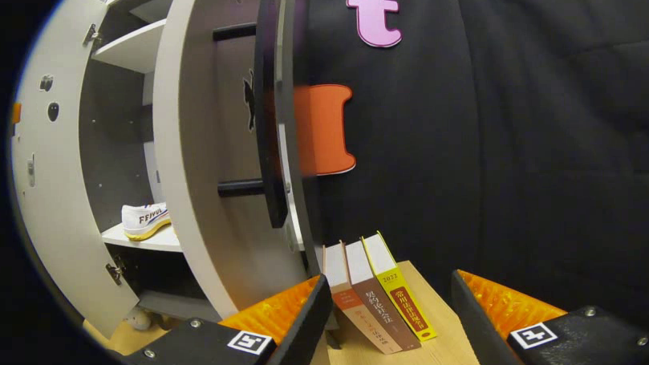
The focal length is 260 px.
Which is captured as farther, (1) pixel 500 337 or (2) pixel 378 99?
(2) pixel 378 99

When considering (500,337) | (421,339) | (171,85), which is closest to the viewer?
(500,337)

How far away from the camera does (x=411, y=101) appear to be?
820 millimetres

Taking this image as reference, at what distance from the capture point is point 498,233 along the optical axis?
79.9 centimetres

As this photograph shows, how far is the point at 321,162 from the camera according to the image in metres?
0.860

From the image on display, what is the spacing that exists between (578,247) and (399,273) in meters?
0.644

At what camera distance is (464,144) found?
0.824 metres

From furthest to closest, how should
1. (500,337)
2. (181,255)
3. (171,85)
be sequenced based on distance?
(181,255) → (171,85) → (500,337)

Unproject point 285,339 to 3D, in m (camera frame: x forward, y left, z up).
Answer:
(0.090, 0.021, -0.075)

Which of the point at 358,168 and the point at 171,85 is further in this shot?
the point at 358,168

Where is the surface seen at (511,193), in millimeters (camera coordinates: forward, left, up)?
(733, -646, -62)

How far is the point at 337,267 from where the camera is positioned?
475 millimetres

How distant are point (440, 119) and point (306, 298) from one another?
0.870 m

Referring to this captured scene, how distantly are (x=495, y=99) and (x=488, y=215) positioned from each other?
509 millimetres

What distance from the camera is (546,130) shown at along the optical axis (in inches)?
22.07

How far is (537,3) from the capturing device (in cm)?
41.6

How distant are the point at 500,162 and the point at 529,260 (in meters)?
0.437

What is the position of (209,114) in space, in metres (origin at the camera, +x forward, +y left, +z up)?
(0.149, 0.076, 0.046)

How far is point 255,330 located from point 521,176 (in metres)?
0.912

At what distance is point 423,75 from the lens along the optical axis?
0.803 metres

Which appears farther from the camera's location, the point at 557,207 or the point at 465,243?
the point at 465,243

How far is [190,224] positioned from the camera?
119mm

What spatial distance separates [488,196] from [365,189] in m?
0.476
